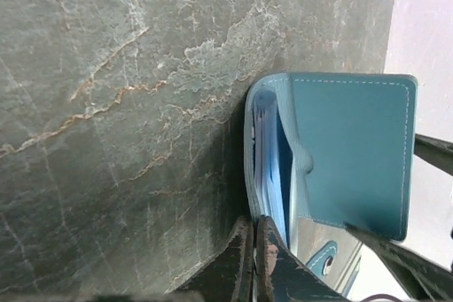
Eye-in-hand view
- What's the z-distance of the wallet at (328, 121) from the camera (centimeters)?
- 19.7 centimeters.
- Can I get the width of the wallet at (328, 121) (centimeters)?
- 8.2 centimeters.
